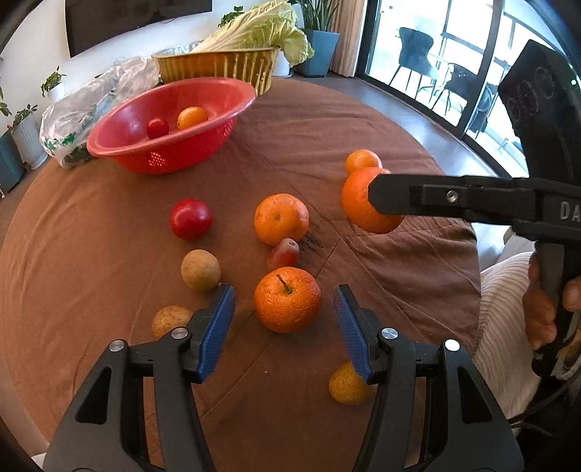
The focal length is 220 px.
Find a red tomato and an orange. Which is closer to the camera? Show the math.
Red tomato: pixel (190, 218), depth: about 14.3 cm
Orange: pixel (287, 295), depth: about 10.8 cm
Depths: 10.8 < 14.3
Closer: orange
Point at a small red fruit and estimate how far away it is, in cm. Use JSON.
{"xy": [158, 126], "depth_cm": 22.3}
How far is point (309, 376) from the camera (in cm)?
10.8
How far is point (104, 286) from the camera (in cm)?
12.7
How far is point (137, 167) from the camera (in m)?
0.171
